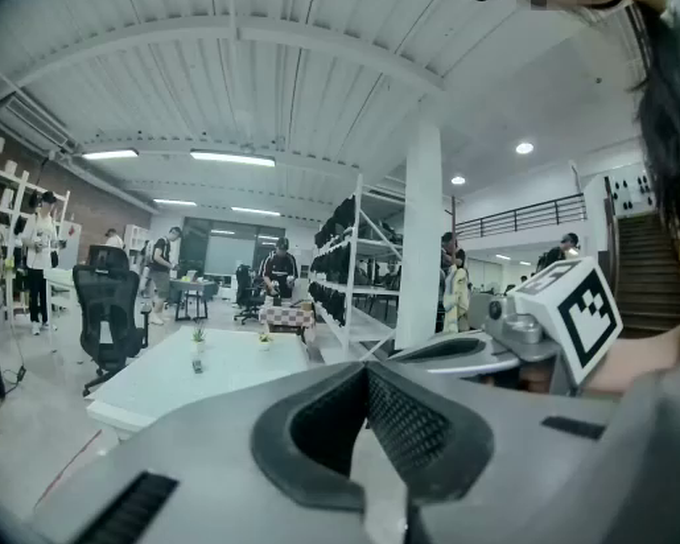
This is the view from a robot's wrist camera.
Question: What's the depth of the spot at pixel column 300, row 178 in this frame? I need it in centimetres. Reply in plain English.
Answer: The range from the camera to the spot at pixel column 300, row 178 is 378.6 centimetres.

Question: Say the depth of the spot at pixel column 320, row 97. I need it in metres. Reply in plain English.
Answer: Measured from the camera, the spot at pixel column 320, row 97 is 1.702 metres away.

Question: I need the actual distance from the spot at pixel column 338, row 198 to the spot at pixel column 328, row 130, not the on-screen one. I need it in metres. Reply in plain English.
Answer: The 3D distance between the spot at pixel column 338, row 198 and the spot at pixel column 328, row 130 comes to 2.382 metres.

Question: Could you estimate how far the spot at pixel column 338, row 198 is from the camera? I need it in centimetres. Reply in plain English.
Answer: From the lens, the spot at pixel column 338, row 198 is about 462.8 centimetres away.

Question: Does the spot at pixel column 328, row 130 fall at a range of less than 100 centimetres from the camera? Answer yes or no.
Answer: No.

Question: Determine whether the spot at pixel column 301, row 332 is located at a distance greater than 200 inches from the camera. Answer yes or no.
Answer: No.

